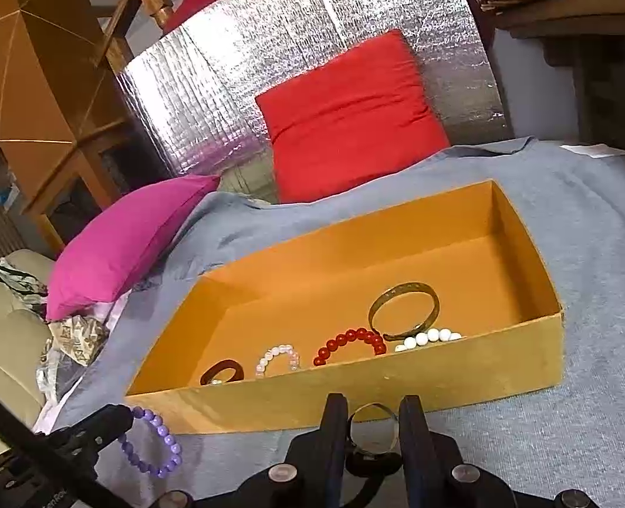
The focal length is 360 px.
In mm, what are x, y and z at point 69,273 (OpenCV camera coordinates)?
(-495, 17, 611)

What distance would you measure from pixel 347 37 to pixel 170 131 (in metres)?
0.583

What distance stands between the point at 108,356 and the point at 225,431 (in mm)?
436

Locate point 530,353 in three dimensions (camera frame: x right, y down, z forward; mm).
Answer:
(116, 50, 161)

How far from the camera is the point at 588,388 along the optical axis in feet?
0.524

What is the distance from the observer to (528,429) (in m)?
0.163

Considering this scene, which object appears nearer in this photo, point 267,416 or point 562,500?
point 562,500

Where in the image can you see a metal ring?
[372,437]

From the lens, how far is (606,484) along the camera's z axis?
4.28 inches

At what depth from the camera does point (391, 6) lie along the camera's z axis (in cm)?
73.9

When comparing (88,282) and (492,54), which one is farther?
(492,54)

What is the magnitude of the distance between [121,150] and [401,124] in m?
0.843

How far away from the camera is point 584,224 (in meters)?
0.276

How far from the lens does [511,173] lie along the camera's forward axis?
44.1 cm

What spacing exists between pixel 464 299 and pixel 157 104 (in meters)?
1.062

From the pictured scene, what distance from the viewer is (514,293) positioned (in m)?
0.253

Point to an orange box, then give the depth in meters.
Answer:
[363, 396], 0.209 meters

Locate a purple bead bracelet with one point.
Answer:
[152, 443]

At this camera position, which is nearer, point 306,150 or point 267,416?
point 267,416

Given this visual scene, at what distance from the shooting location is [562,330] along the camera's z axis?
150 millimetres
